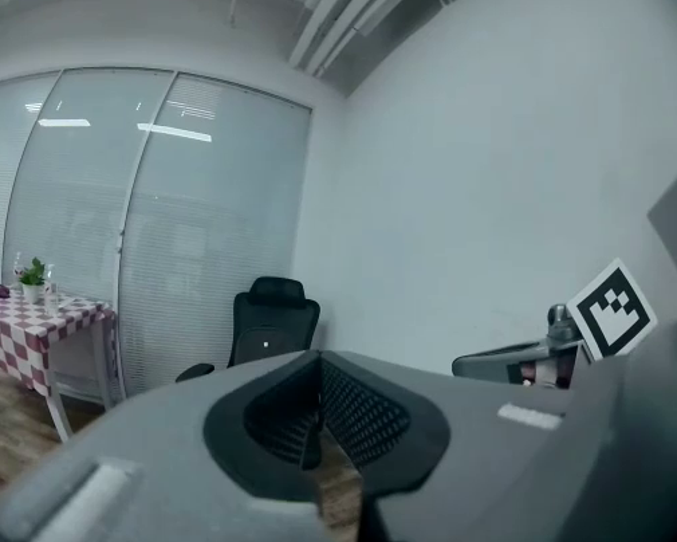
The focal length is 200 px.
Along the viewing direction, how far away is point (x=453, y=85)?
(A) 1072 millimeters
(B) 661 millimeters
B
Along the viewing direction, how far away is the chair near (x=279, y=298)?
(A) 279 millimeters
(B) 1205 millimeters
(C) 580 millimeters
B
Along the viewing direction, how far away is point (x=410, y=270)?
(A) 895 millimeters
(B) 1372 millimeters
A
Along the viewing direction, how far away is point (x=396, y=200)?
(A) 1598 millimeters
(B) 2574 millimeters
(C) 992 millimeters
C
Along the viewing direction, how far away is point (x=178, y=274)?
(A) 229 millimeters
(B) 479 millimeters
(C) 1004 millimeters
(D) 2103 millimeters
C
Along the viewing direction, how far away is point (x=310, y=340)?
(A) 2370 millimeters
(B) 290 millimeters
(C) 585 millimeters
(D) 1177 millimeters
D
